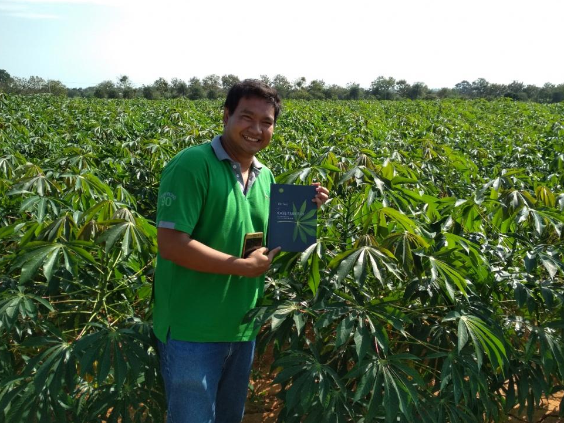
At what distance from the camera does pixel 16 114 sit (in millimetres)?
8651

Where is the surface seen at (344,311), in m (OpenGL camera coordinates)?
(0.18, -0.29, -1.38)

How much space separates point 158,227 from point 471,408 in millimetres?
1198

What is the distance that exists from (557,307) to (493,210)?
58cm

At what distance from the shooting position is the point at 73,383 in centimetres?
140

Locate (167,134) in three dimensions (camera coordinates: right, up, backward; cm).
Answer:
(-123, 83, -523)

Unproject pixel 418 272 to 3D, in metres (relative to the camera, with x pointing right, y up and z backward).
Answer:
(0.42, -0.19, -1.48)

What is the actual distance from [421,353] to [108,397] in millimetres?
1042

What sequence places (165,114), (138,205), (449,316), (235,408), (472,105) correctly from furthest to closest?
(472,105) > (165,114) > (138,205) > (235,408) > (449,316)

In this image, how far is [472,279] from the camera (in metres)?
1.71

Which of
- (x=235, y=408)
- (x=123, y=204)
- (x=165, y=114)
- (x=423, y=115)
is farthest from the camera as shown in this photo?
(x=423, y=115)

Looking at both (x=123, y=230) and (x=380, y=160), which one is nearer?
(x=123, y=230)

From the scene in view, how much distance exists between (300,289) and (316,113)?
31.4ft

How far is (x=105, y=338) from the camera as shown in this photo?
1403 millimetres

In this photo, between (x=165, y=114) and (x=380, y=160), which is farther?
(x=165, y=114)

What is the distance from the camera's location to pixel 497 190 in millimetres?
2420

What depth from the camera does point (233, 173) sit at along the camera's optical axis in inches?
56.5

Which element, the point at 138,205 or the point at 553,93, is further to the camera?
the point at 553,93

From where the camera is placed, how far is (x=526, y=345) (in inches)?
59.9

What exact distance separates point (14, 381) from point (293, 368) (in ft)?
2.86

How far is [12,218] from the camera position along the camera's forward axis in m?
2.37

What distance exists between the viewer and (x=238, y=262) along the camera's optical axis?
53.3 inches

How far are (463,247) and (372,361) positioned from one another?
521 millimetres
